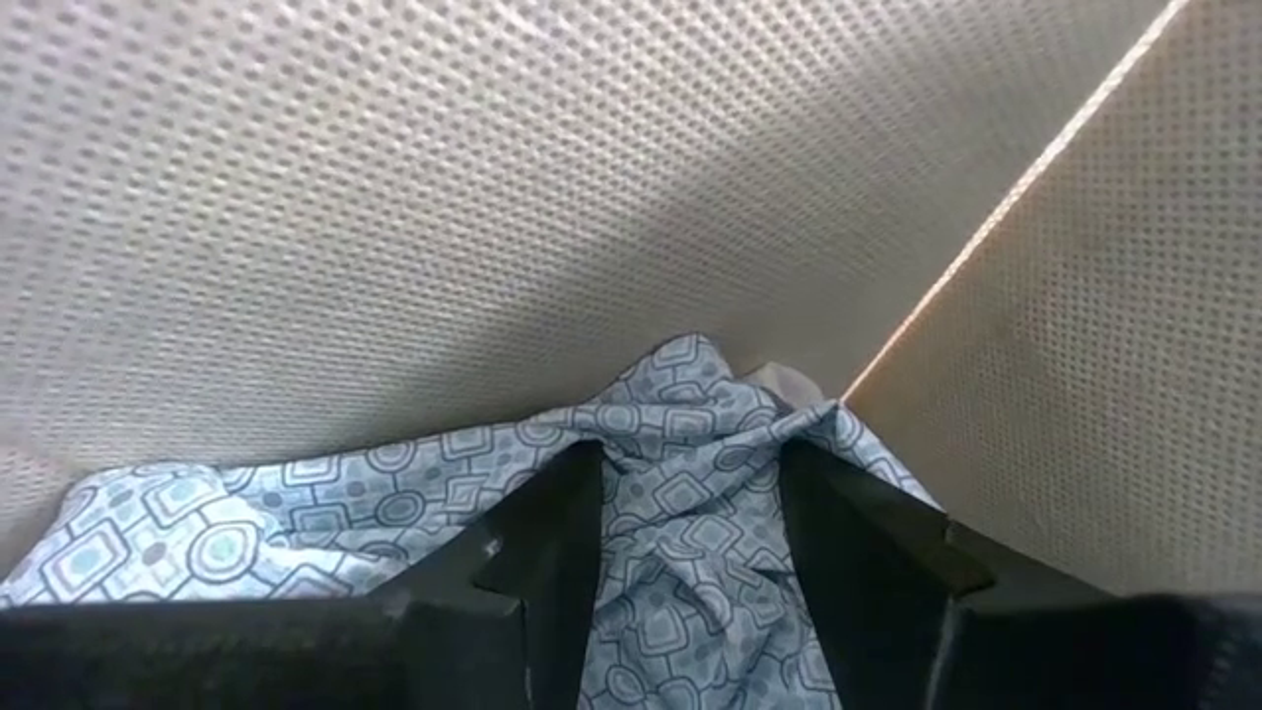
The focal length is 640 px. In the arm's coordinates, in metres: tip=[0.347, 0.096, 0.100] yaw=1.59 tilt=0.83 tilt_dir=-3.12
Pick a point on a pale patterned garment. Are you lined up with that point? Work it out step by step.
Pale patterned garment: at (671, 474)
Where the gripper would land if lowered vertically: (696, 465)
Error right in the picture ≈ -0.004 m
Error up in the picture ≈ -0.002 m
Picture right, in the arm's axes = (cos(yaw), sin(yaw)) = (cos(1.59), sin(1.59)) = (-0.019, 1.000)
Picture up, in the arm's axes = (-sin(yaw), cos(yaw)) = (-1.000, -0.019)
Move = error right × picture right + error up × picture up = -0.004 × (-0.019, 1.000) + (-0.002) × (-1.000, -0.019) = (0.002, -0.004) m
Target = tip + move = (0.347, 0.096) + (0.002, -0.004) = (0.349, 0.092) m
Distance to move = √(0.002² + (-0.004)²) = 0.004 m
Lined up (within 0.02 m)? 0.004 < 0.02, so yes
